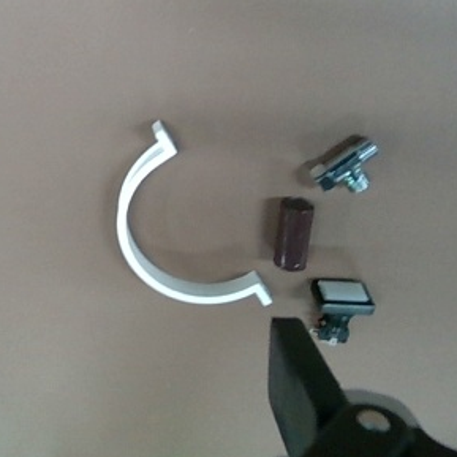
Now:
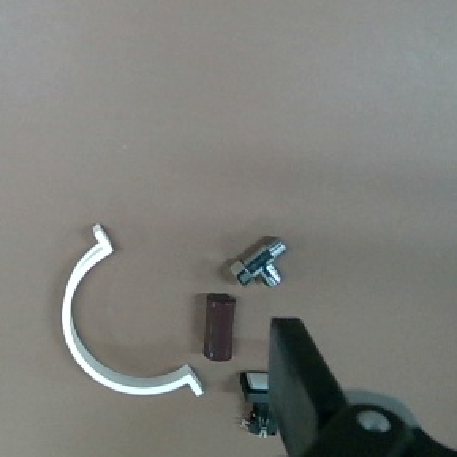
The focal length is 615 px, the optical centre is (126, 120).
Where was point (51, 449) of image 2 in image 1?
[105, 353]
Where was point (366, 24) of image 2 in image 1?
out of view
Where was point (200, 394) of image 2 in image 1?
[268, 303]
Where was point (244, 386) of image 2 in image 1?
[316, 295]
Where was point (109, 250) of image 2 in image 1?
[172, 152]
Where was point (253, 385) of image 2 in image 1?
[327, 295]
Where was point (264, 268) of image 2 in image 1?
[350, 172]
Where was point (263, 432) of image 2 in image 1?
[333, 339]
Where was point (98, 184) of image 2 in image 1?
[159, 74]
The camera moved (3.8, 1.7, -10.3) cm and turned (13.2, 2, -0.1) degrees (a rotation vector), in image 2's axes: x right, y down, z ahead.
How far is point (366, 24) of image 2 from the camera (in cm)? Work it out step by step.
Same point in image 1: out of view, so can't triangulate
Depth ≈ 61.7 cm
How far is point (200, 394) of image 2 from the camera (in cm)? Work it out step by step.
Same point in image 1: (268, 303)
Lens distortion: small
With the camera's turn undone = (268, 303) rotated by (-13.2, -2, 0.1) degrees = (258, 470)
Shift in y = 470 - 394 = 76 px
Pixels from centre = 470 - 120 = 350 px
Depth = (focal length * move down - pixels from centre * move ahead) / shift = (615 * 1.7 - 350 * (-10.3)) / 76 = (1045.5 - (-3605)) / 76 = 4650.5 / 76 = 61.2 cm
